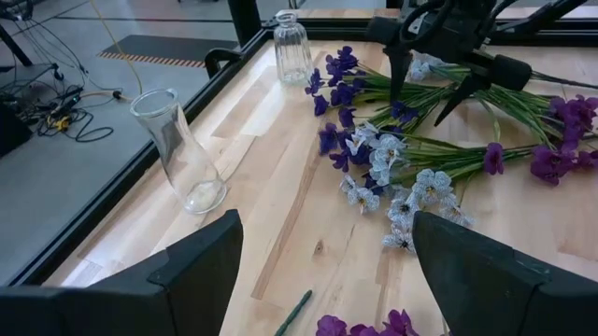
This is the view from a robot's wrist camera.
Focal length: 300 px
Give me the side offset to the smooth flared carafe-like vase at 177,148, measured from the fingertips.
1: left by 13.9 cm
2: right by 13.9 cm
Answer:
1: left by 13.9 cm
How much does the wrist need to advance for the fingertips to be even with the smooth flared carafe-like vase at 177,148?
1: 20.4 cm
2: 35.7 cm
3: 11.7 cm
4: 6.7 cm
Answer:
1: 20.4 cm
